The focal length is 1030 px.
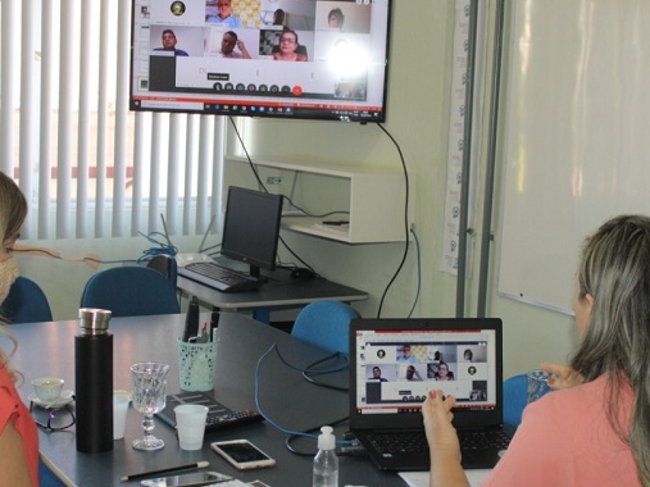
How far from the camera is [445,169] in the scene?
411cm

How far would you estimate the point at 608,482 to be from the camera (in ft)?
5.14

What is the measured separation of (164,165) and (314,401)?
278 centimetres

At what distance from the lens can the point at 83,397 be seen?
2185 mm

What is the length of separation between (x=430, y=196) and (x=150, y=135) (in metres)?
1.61

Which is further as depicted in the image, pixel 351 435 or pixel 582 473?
pixel 351 435

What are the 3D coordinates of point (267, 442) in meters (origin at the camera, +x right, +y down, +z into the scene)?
(-0.13, 0.45, 2.29)

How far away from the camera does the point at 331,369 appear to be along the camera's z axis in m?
2.97

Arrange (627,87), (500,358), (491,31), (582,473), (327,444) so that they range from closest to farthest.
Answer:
(582,473) < (327,444) < (500,358) < (627,87) < (491,31)

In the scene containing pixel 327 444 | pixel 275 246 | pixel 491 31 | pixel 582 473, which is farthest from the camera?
pixel 275 246

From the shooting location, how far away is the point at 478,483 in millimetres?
2091

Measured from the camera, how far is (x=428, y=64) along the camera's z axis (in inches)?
165

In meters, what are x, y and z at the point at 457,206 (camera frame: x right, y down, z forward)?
(0.52, -0.14, 4.03)

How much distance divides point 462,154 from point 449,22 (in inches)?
21.0

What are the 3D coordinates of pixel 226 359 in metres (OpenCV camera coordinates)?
(-0.29, 0.34, 3.02)

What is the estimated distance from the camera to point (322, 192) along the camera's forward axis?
4.93 metres

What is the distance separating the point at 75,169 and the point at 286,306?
1.35 m

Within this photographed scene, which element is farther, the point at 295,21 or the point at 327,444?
the point at 295,21

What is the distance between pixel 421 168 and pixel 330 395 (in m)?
1.75

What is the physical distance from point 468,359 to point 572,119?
1371mm

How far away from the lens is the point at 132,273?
13.1 feet

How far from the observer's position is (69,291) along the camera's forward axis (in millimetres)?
5028
